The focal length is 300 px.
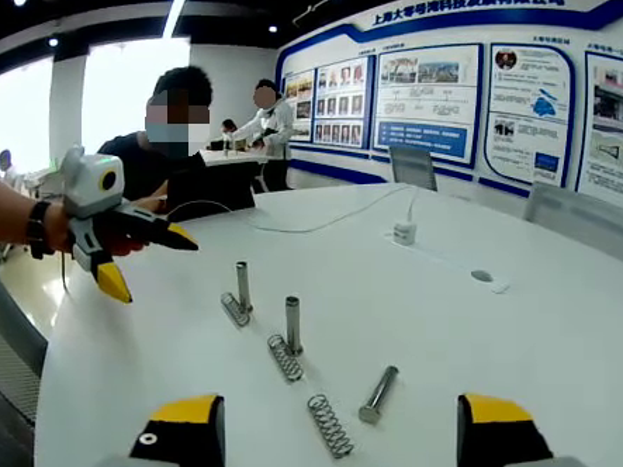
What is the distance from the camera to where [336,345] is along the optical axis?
26.8 centimetres

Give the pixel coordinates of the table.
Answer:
(238, 156)

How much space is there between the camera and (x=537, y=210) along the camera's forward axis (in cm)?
76.8

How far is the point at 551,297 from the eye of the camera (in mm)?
340

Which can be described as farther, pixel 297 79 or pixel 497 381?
pixel 297 79

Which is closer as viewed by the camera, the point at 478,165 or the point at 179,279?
the point at 179,279

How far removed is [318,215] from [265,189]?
6.318 ft

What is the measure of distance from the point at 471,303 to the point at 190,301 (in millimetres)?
356

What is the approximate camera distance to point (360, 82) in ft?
9.467

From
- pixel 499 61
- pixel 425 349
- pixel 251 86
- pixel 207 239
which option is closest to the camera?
pixel 425 349

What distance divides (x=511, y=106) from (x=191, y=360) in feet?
7.478

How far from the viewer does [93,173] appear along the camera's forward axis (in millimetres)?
245

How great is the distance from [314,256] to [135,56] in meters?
4.602

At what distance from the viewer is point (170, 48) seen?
11.248ft

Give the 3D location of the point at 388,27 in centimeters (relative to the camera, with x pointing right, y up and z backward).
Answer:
(70.8, 211.3, -240.1)

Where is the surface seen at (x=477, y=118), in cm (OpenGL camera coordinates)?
(122.4, 90.4, -187.6)

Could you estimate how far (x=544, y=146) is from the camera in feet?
4.790

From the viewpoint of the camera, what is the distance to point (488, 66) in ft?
5.481
